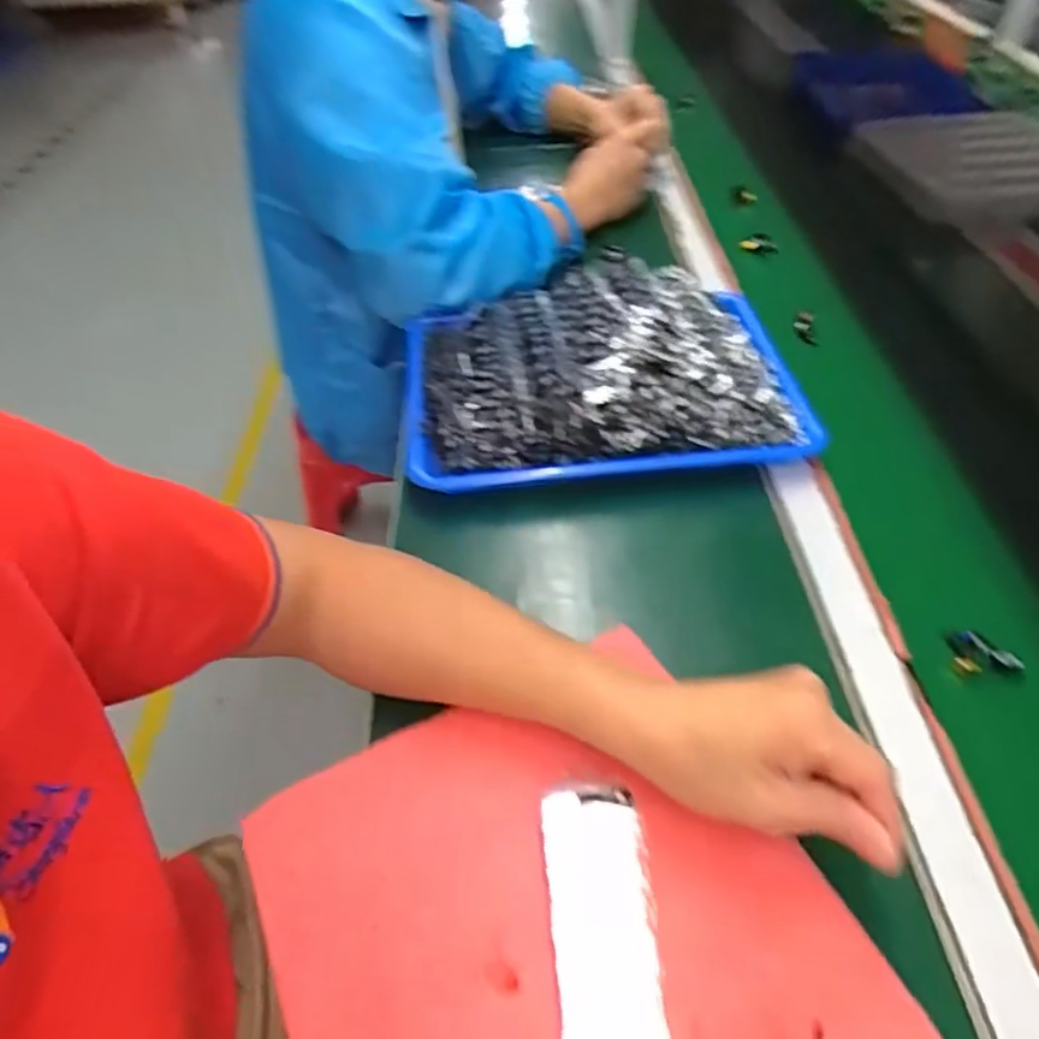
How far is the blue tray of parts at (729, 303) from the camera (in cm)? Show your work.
Endpoints: (398, 444), (811, 406)
Real size ≈ 36.5 cm
Apparent size = sqrt((811 - 398)^2 + (444 - 406)^2) = 415 px
Focal length ≈ 710 px
Distance from the camera = focal length * real size / apparent size = 710 * 36.5 / 415 = 62.4 cm
